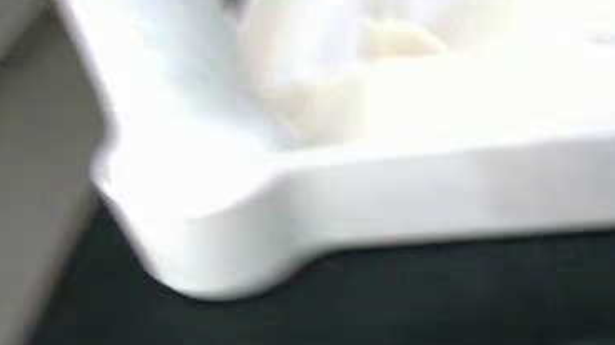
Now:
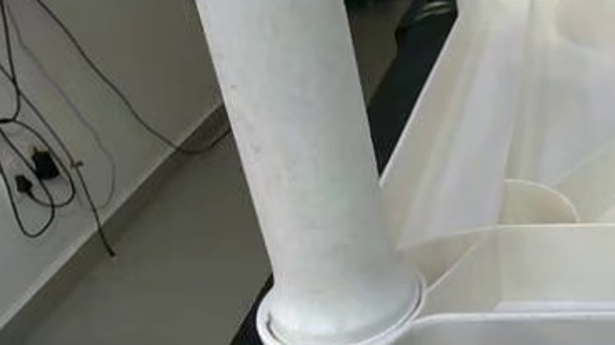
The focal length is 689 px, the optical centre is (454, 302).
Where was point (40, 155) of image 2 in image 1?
out of view
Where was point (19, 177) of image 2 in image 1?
out of view
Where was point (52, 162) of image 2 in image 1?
out of view
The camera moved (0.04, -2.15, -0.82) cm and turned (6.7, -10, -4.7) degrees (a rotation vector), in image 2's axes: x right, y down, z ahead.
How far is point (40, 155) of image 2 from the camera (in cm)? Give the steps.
Same point in image 1: out of view, so can't triangulate
Depth ≈ 141.7 cm
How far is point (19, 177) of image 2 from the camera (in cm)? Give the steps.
Same point in image 1: out of view, so can't triangulate
Depth ≈ 136.4 cm
